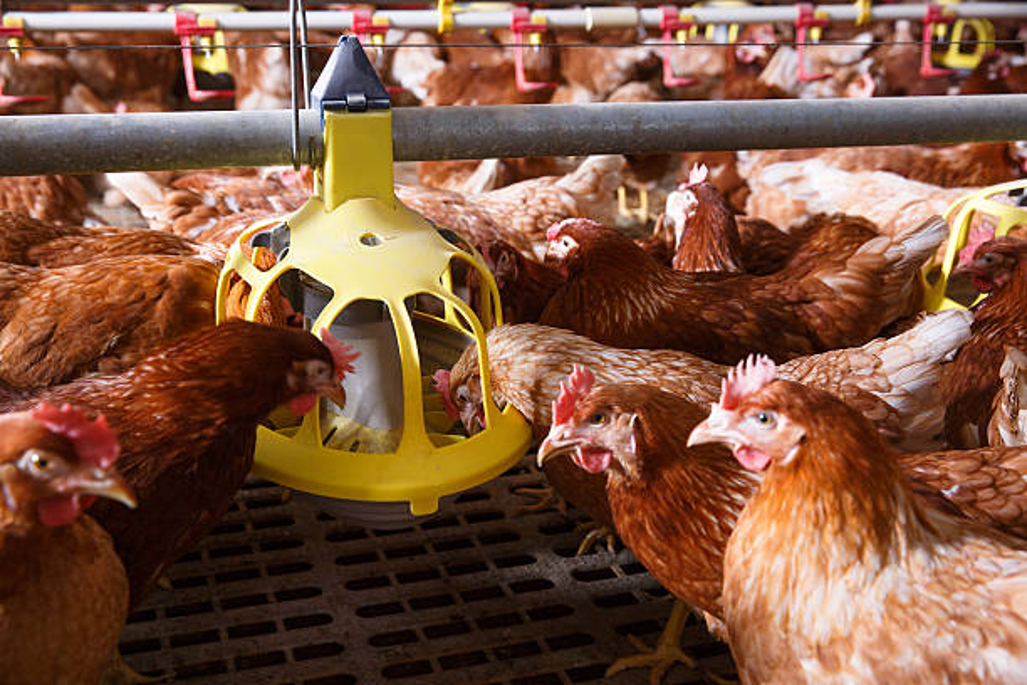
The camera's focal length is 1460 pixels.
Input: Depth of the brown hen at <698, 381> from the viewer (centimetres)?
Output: 127.3
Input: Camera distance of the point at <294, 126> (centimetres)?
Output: 111.5
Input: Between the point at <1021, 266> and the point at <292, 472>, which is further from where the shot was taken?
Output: point at <1021, 266>
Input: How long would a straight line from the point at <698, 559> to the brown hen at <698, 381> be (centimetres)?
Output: 20.3
